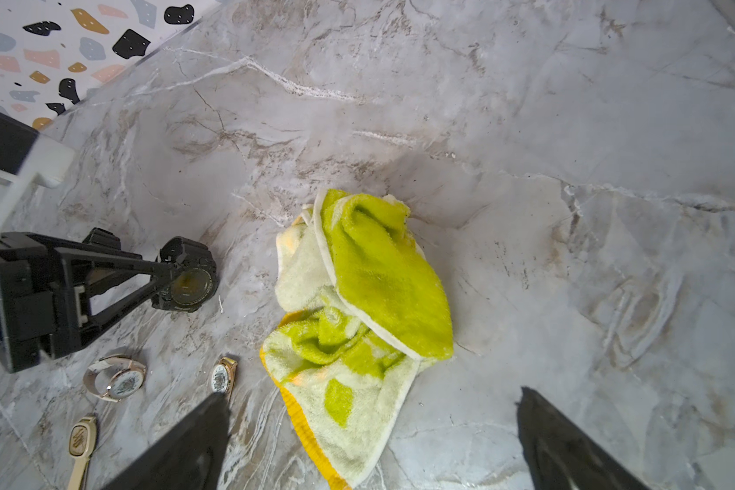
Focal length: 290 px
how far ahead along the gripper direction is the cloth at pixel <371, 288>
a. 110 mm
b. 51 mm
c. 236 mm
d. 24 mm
a.
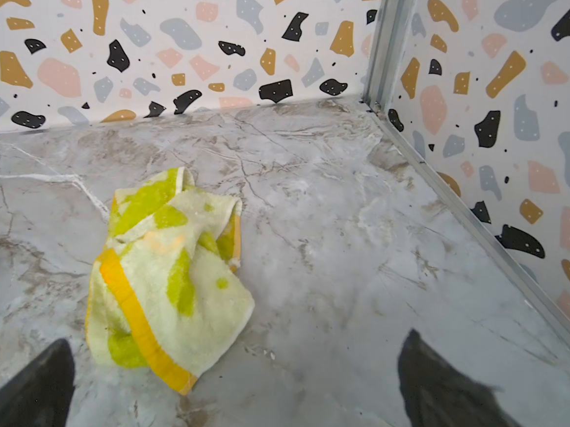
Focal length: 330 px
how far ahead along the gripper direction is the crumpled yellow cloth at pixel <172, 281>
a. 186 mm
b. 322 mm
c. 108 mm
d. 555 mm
c.
